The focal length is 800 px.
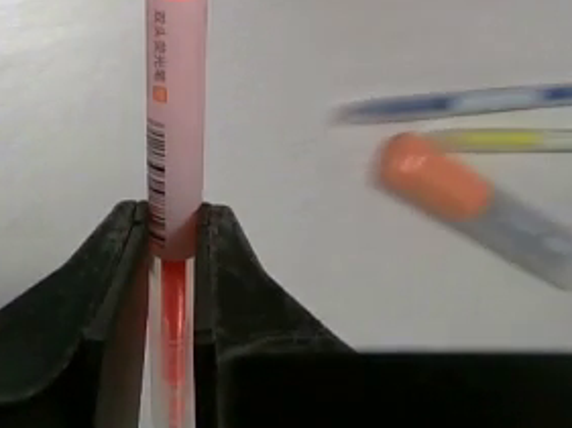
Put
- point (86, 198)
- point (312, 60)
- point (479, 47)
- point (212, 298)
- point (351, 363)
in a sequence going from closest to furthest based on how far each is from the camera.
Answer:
point (351, 363), point (212, 298), point (86, 198), point (312, 60), point (479, 47)

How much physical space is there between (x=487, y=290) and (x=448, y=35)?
11.4cm

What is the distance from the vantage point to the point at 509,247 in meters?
0.36

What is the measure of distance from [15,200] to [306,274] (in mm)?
120

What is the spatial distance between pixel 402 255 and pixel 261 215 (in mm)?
67

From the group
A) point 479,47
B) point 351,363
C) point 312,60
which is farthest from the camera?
point 479,47

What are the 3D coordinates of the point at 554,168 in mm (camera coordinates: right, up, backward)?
(124, 22, -385)

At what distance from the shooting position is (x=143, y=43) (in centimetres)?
29.9

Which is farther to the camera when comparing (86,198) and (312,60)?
(312,60)

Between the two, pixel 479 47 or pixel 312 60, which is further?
pixel 479 47

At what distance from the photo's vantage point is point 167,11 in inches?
4.82

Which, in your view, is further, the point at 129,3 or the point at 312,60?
the point at 312,60

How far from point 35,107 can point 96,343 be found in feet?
0.71

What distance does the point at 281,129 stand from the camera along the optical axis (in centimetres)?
32.5

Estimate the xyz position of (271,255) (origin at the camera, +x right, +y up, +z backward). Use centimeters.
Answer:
(-0.6, -1.6, -32.4)

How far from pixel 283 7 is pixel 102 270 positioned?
0.24m

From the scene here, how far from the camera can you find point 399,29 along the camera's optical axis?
0.35 metres

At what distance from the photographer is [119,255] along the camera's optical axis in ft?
0.36

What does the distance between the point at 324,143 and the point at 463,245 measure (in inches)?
3.17

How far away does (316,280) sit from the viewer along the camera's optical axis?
0.33m

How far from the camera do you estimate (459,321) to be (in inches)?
14.31

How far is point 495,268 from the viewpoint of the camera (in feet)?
1.22

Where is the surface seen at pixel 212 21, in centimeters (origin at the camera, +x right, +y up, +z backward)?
(-2.9, 7.6, -31.1)
